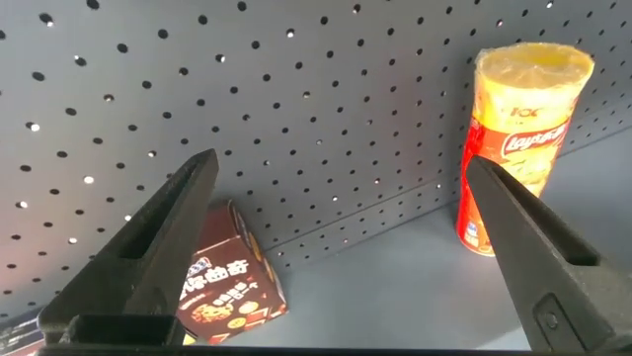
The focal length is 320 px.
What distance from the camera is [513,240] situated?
0.10 m

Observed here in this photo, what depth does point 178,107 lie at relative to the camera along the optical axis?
0.731 feet

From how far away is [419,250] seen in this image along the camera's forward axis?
1.243ft

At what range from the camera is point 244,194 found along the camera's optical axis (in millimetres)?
292

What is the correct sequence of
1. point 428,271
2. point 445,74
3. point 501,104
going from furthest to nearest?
1. point 428,271
2. point 445,74
3. point 501,104

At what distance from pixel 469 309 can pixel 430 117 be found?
0.20m

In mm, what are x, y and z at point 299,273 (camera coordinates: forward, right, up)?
(387, -20, -109)

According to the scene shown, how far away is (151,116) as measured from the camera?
8.68 inches

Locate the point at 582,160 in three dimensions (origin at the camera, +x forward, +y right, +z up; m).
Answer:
(0.419, 0.347, 0.028)

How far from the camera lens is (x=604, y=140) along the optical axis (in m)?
0.43

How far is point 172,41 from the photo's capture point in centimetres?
19.5

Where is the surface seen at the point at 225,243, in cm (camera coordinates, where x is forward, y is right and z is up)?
(25.4, -7.1, -4.8)

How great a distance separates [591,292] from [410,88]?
0.23m

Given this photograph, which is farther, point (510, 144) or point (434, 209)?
point (434, 209)

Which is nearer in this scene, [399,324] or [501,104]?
[501,104]

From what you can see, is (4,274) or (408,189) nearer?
(4,274)

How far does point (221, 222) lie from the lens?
26.8 cm

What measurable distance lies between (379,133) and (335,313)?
197 mm

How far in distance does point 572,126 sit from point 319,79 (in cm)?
34.5

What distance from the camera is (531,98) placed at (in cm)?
21.6

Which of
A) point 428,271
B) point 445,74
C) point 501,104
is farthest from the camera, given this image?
point 428,271

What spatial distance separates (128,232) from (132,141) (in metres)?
0.17

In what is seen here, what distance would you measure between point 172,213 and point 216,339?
0.982ft
